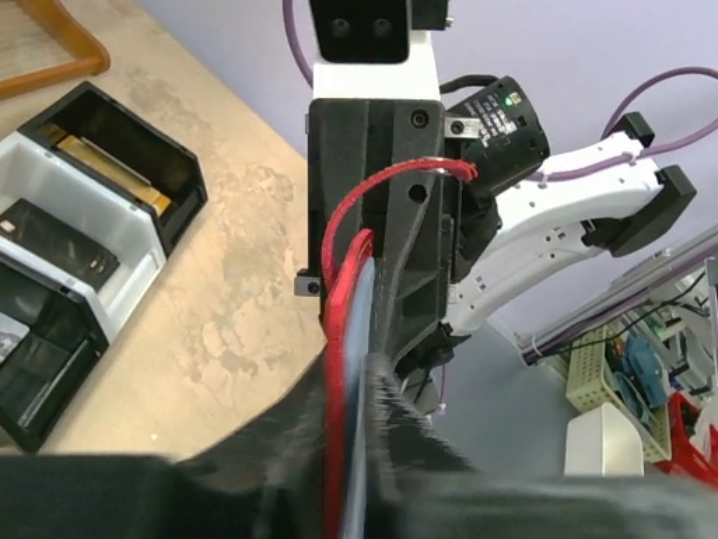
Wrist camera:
Input: How much distance separates the camera from the spot at pixel 294,366 (centimetres)?
Output: 67.1
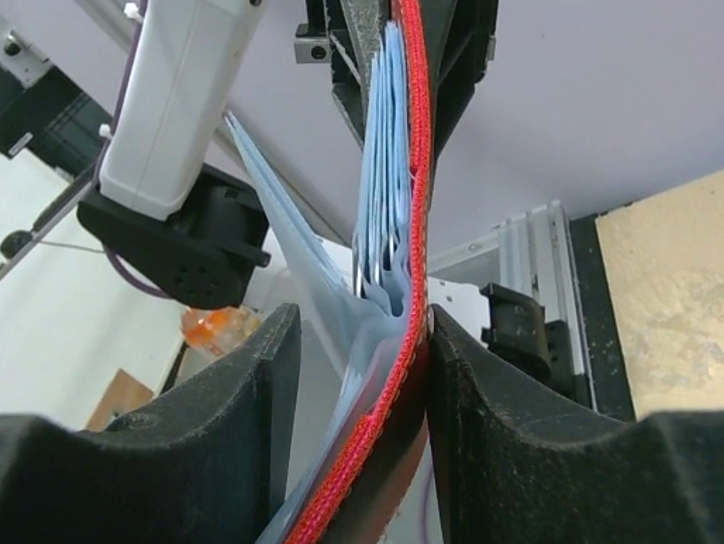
Input: How much distance separates the camera from the spot at pixel 383,515 (centimetres)?
Output: 11.3
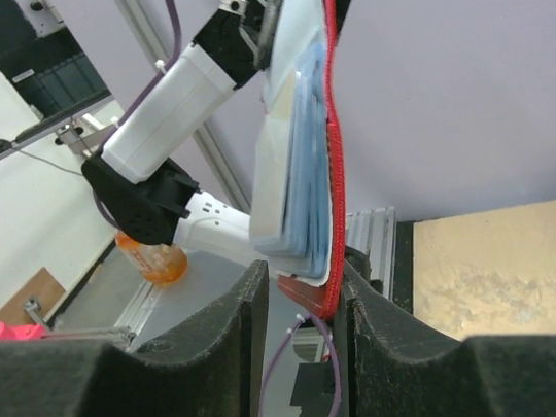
Input: How much distance separates the camera from the spot at pixel 555,193 (centimetres)?
Output: 67.6
